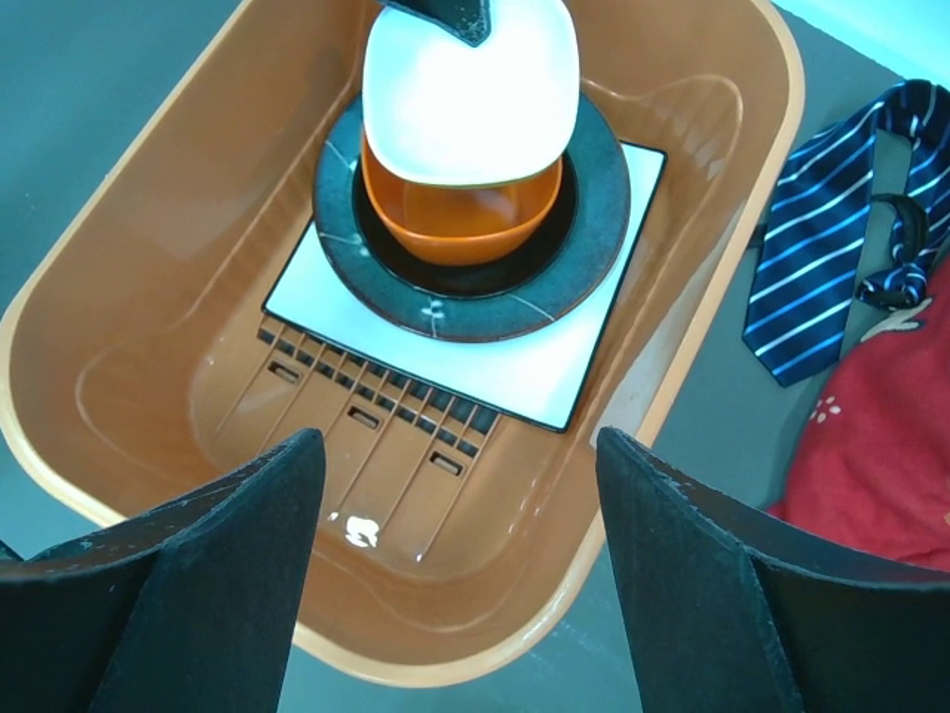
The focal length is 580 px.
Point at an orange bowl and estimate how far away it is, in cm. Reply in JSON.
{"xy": [450, 226], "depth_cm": 34.5}
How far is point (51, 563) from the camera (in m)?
0.066
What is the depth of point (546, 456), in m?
0.386
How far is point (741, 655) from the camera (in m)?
0.071
